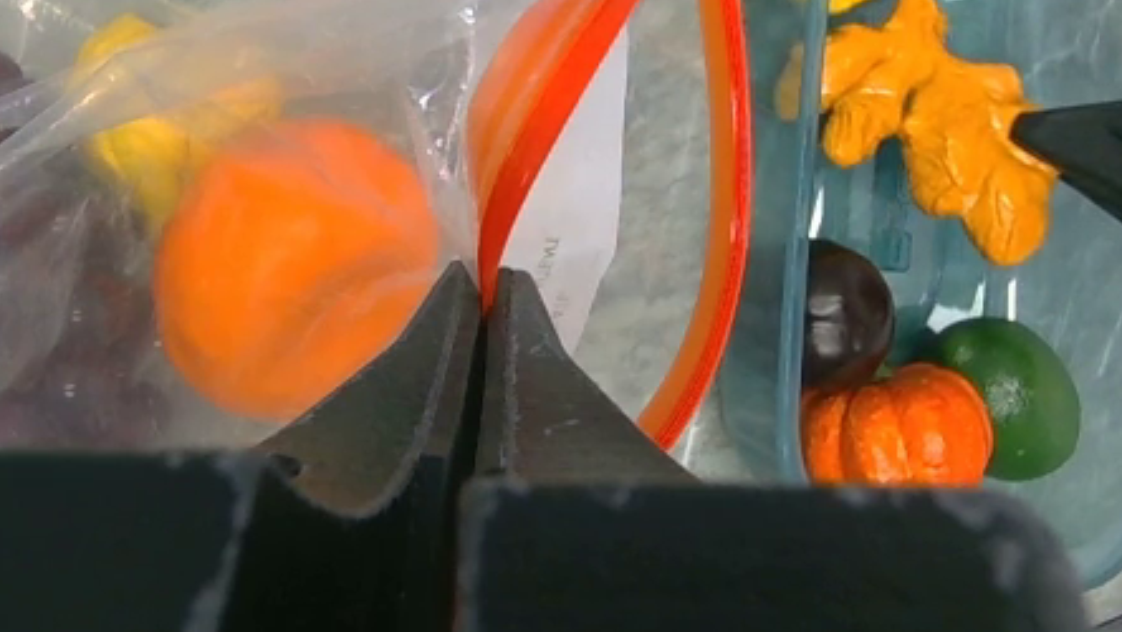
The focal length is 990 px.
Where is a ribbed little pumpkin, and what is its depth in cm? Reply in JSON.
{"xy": [898, 425], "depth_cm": 39.1}
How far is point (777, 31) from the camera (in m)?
0.40
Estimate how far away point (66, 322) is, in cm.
27.8
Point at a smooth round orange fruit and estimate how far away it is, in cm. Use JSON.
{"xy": [291, 269], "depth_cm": 24.5}
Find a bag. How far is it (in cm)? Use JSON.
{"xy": [11, 41], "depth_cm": 30.2}
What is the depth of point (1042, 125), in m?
0.42
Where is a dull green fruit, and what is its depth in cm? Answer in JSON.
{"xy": [1017, 395], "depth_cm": 43.2}
